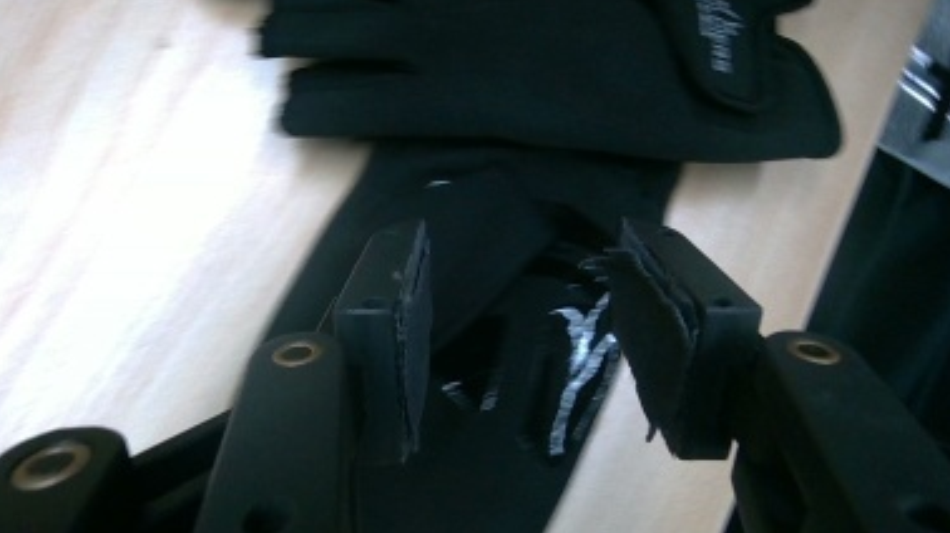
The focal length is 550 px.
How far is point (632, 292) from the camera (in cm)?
10.4
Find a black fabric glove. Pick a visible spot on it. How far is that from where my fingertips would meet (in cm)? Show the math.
Where the fingertips would meet: pixel (509, 250), depth ≈ 10.8 cm
Black fabric glove: pixel (541, 69), depth ≈ 17.4 cm
Ahead = object depth - fingertip depth = 17.4 - 10.8 = 6.6 cm
Right of the fingertips ≈ 1.3 cm
Down from the fingertips ≈ -6.1 cm
Distance = √(ahead² + right² + down²) = √(6.6² + 1.3² + (-6.1)²) = 9.1 cm
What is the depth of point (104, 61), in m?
0.169
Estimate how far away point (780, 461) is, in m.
0.070
